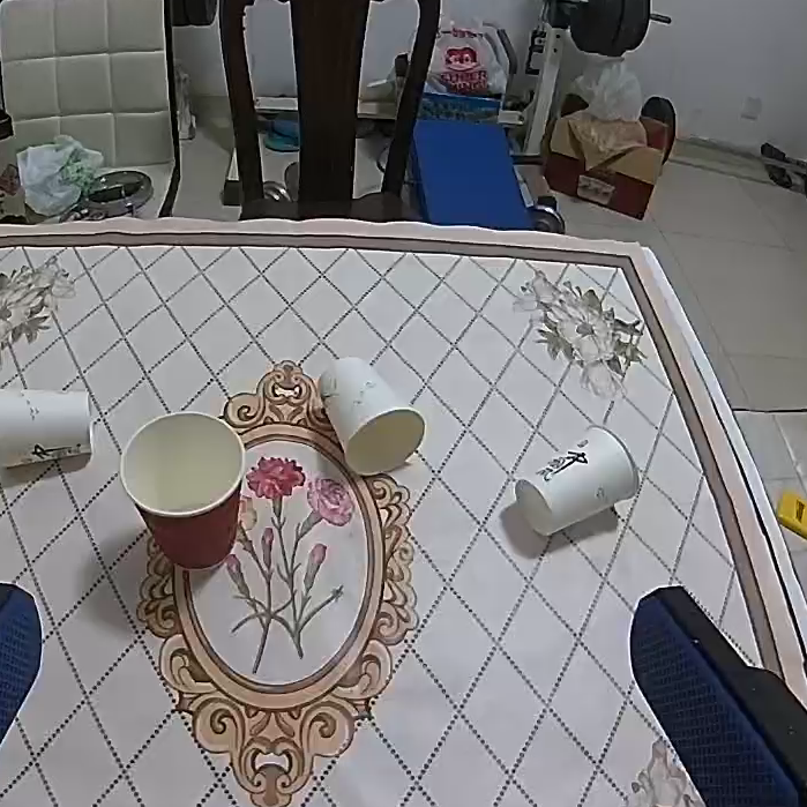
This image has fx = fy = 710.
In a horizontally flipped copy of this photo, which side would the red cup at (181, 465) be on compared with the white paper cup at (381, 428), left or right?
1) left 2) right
2) right
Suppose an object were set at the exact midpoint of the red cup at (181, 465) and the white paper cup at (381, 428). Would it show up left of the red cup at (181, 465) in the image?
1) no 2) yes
1) no
